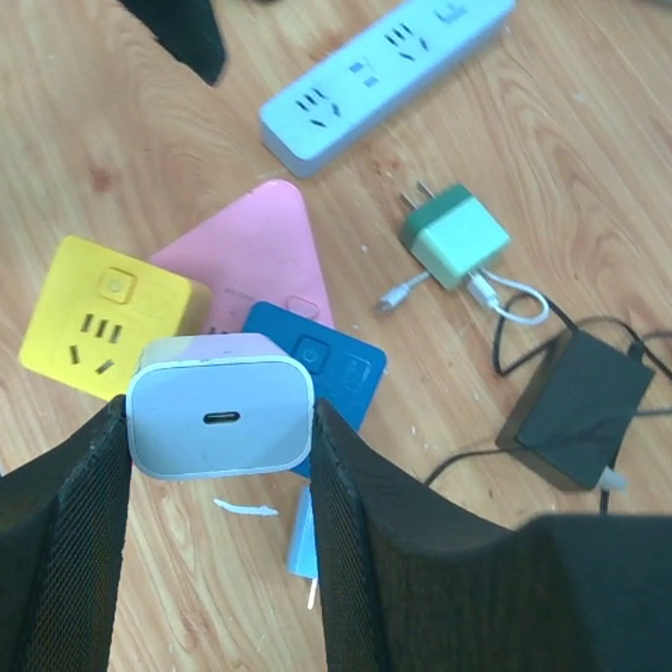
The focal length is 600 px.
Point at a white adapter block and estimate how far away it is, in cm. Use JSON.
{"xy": [221, 392], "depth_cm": 13.6}
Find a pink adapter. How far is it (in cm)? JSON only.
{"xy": [247, 252], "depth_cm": 30.5}
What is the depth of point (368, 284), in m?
0.347
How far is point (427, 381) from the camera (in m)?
0.334
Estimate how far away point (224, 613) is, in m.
0.304
